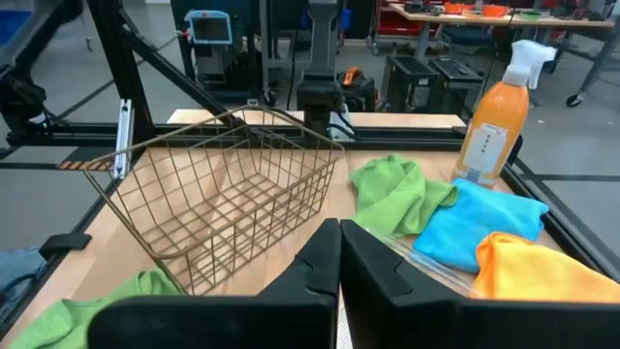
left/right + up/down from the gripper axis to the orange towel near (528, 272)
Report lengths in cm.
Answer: Right by 23.8 cm; down by 17.5 cm.
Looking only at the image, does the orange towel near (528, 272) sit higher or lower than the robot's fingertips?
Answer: Lower.
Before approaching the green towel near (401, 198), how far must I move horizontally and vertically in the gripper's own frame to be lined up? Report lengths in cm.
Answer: Right by 12.5 cm; down by 14.5 cm.
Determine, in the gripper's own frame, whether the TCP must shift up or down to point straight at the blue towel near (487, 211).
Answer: Down.
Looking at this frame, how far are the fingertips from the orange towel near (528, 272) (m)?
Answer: Roughly 0.358 m.
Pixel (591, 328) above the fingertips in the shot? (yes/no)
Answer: No.
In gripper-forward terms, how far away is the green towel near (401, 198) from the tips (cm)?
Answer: Roughly 34.4 cm.
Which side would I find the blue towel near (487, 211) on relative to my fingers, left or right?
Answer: Right.
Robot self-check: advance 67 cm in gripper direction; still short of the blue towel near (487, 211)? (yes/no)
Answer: No.
